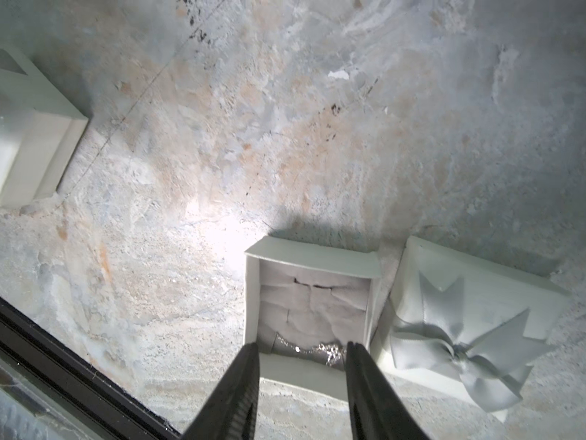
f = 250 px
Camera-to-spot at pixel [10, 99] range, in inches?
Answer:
about 5.5 inches
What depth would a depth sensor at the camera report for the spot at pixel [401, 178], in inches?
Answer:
about 5.5 inches
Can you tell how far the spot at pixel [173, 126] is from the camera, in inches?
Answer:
about 6.4 inches
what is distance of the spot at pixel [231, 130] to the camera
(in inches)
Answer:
about 6.1 inches
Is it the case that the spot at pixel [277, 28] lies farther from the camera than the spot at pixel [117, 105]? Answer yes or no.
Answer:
no
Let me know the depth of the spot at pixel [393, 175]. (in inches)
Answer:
about 5.5 inches
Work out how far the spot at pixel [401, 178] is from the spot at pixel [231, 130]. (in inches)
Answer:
about 4.2 inches
